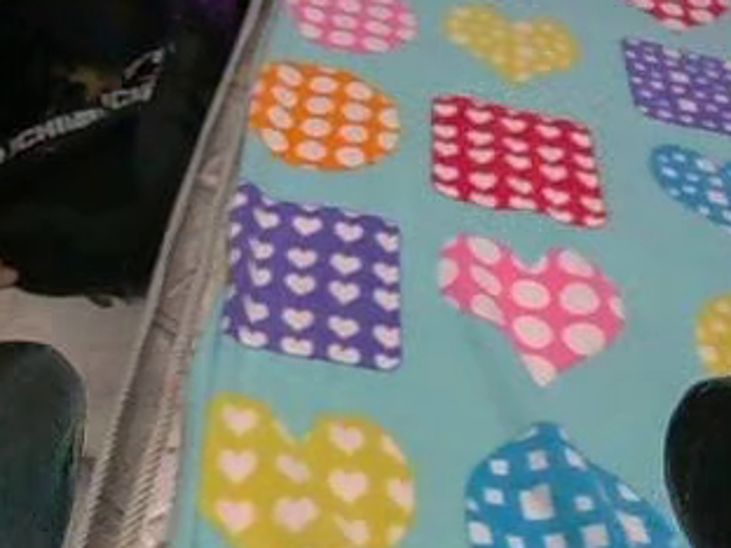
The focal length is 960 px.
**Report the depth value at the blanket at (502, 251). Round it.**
approximately 67 cm

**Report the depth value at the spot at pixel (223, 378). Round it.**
approximately 53 cm

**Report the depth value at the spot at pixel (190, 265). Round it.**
approximately 61 cm

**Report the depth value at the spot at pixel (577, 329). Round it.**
approximately 63 cm

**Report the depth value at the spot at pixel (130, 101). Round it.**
approximately 104 cm

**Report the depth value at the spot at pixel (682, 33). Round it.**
approximately 99 cm

